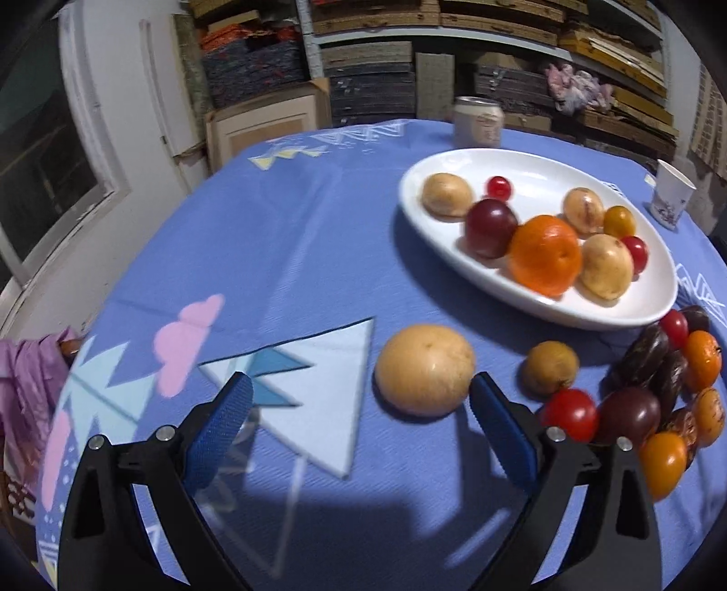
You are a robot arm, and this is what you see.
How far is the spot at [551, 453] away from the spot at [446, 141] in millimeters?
roughly 418mm
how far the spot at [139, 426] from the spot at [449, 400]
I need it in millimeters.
It comes to 185mm.
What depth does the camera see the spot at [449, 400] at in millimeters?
About 108mm from the camera.
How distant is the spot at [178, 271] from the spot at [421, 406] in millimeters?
About 237mm apart.
